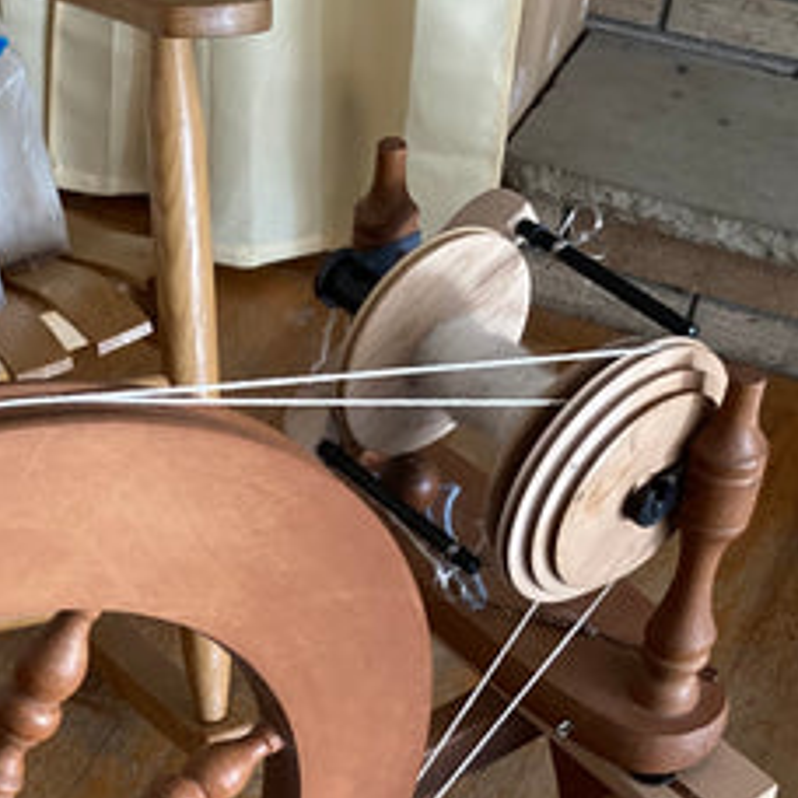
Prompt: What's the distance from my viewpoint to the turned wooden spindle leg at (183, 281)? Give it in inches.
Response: About 67.6 in.

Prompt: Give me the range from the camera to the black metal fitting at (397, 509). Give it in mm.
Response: About 1353 mm.

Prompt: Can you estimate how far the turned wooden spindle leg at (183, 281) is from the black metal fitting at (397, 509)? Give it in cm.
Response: About 41.4 cm.

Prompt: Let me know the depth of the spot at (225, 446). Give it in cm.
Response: About 115.3 cm.

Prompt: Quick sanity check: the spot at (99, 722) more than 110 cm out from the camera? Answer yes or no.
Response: Yes.

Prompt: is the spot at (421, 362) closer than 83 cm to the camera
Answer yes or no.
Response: No.

